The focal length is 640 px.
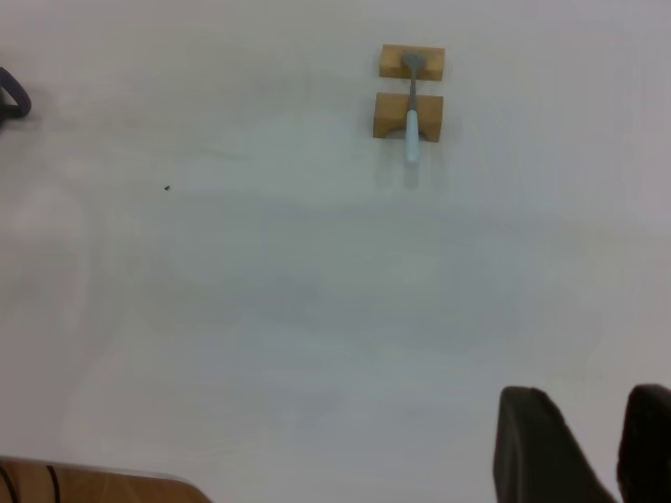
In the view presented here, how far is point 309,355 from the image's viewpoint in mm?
488

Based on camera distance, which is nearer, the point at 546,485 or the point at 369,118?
the point at 546,485

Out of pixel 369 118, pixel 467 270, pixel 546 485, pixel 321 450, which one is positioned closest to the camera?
pixel 546 485

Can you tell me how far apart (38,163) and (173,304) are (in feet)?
0.661

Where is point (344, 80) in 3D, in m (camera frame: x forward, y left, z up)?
(0.625, -0.014, 0.173)

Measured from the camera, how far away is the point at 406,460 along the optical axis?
448 mm

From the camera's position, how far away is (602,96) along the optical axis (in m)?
0.604

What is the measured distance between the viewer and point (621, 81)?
61.3 centimetres

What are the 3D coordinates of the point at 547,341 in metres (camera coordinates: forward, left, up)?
(0.488, -0.165, -0.064)

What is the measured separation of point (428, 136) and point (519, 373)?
0.229 meters

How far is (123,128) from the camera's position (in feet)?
1.984

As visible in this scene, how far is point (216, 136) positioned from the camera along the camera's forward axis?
596 mm

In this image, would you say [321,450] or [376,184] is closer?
[321,450]

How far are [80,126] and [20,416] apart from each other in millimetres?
276

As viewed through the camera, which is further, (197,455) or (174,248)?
(174,248)

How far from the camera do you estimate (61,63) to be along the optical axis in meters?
0.649

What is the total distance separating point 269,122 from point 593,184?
296 millimetres

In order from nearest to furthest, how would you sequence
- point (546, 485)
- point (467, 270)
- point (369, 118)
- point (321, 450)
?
point (546, 485), point (321, 450), point (467, 270), point (369, 118)

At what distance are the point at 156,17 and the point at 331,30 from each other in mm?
186

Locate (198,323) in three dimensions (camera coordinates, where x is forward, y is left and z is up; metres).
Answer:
(0.504, 0.104, -0.052)

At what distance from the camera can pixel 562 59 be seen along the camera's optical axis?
24.78 inches

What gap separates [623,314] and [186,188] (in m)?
0.377

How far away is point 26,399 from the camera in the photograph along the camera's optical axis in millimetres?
479
